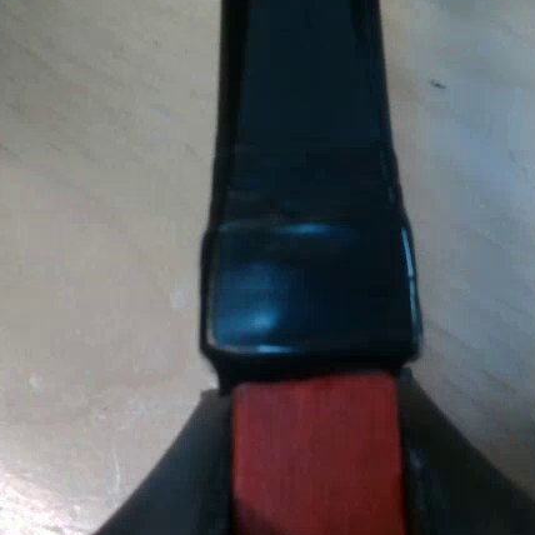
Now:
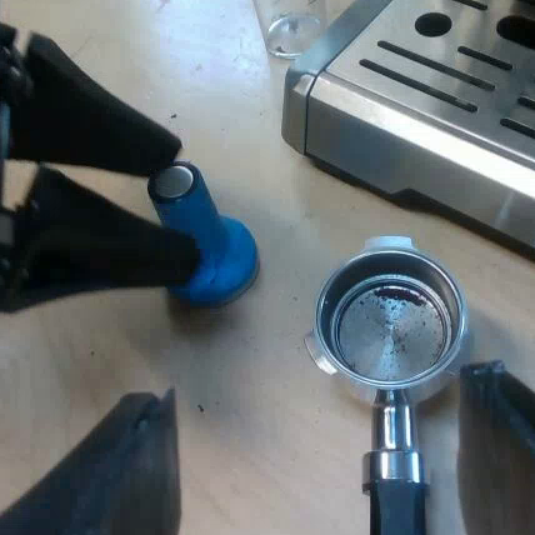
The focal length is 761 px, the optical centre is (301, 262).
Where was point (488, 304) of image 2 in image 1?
out of view
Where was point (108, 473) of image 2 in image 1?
on the gripper
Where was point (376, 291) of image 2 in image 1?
out of view
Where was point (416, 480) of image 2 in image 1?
hidden
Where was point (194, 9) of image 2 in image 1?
out of view
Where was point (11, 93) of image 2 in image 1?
out of view
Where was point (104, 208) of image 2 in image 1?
out of view
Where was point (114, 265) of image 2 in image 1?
out of view
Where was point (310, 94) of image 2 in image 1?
out of view
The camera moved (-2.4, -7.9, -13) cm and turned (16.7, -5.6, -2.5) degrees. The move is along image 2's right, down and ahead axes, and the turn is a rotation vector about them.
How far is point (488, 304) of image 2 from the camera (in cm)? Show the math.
Match in image 1: out of view, so can't triangulate
Depth ≈ 36.2 cm
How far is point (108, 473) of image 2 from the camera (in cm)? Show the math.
Match in image 1: it moves with the camera, so can't triangulate
Depth ≈ 8.9 cm
